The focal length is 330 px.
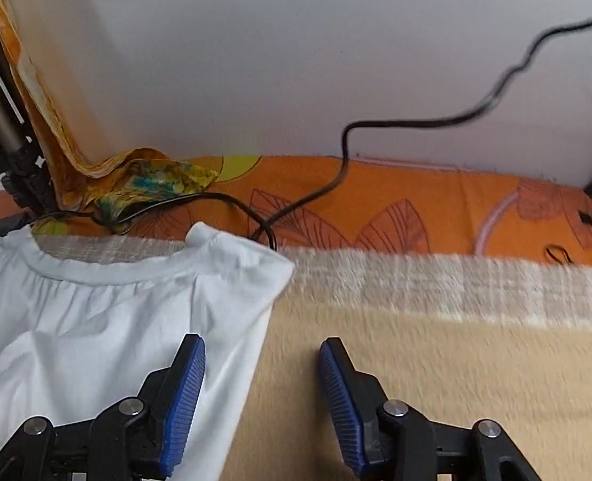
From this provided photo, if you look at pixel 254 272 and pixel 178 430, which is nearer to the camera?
pixel 178 430

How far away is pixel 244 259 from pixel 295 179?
0.241 ft

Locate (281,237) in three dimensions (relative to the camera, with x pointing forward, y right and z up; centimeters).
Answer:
(16.7, -0.7, 0.1)

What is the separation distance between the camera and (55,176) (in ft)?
0.702

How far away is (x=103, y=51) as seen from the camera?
0.188 meters

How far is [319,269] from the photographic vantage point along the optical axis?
5.81 inches

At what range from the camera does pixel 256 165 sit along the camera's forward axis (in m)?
0.215

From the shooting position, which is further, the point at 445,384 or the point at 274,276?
the point at 274,276

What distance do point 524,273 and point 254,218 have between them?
0.142m

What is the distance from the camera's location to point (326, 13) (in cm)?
14.9

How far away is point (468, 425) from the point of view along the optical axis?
0.095 meters

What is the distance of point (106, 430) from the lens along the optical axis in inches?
2.23

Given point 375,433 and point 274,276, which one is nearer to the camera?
point 375,433

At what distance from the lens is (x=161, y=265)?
0.156 metres

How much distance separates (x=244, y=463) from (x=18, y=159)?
26.1 cm

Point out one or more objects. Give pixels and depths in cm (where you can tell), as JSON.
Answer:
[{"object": "orange pillow", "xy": [443, 213], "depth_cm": 16.9}, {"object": "garment", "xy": [85, 341], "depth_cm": 12.5}, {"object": "black cable", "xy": [414, 124]}]

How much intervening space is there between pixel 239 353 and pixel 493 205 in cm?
15.9

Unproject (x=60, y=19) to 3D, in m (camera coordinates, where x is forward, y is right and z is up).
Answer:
(0.160, -0.165, 0.171)
